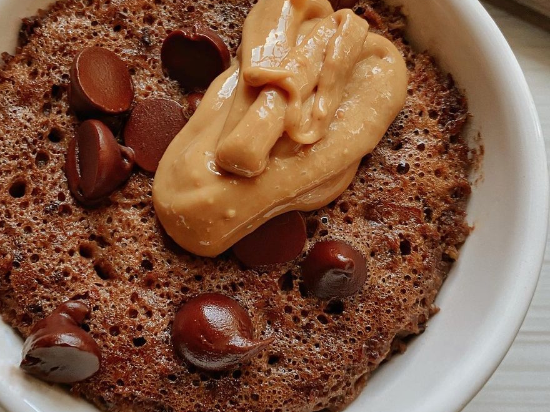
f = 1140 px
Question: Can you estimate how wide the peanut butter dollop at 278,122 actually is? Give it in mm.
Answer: Around 25 millimetres, I'd say.

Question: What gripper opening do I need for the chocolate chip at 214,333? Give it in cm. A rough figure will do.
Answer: I'd estimate 1 centimetre.

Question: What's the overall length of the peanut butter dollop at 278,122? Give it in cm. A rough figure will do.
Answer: Roughly 4 centimetres at its longest.

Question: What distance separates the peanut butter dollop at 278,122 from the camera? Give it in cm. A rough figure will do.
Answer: I'd say 16 centimetres.

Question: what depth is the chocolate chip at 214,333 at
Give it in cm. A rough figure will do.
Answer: Somewhere near 16 centimetres.

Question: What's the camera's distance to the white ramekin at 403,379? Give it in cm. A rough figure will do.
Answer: Roughly 17 centimetres.

